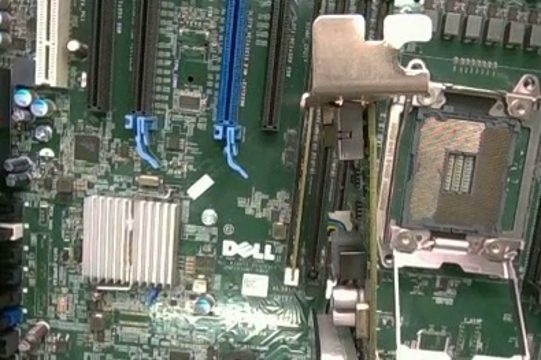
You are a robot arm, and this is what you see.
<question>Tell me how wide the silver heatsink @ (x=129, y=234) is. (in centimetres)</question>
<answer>About 4.6 cm across.</answer>
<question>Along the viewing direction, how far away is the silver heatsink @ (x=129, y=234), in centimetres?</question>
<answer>About 26.3 cm from the camera.</answer>
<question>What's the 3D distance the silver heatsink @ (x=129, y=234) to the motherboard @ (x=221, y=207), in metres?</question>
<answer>About 0.046 m.</answer>
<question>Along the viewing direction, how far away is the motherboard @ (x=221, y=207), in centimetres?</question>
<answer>The depth is 26.8 cm.</answer>
